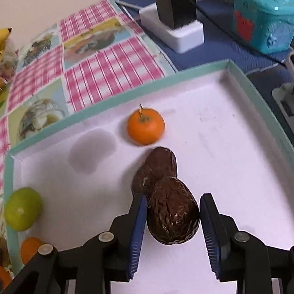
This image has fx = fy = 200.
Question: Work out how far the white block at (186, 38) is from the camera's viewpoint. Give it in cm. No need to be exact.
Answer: I'd estimate 23 cm.

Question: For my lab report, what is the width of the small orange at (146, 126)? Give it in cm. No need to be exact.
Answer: 3 cm wide.

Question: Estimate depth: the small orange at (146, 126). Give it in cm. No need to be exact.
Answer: The depth is 17 cm.

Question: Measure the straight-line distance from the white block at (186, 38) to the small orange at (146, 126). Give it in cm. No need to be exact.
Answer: I get 14 cm.

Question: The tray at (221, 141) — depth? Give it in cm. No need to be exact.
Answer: 19 cm from the camera.

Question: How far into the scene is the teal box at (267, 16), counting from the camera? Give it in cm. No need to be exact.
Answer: It's 17 cm away.

